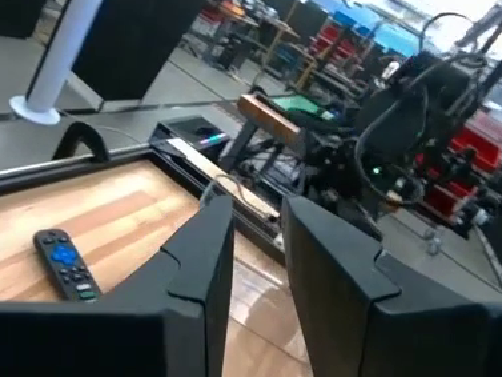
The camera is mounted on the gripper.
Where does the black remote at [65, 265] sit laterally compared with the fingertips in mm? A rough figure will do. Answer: Left: 181 mm
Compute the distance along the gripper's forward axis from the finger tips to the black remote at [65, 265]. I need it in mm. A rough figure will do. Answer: 291 mm
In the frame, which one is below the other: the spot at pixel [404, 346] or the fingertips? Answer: The spot at pixel [404, 346]
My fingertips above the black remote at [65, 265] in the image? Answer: Yes
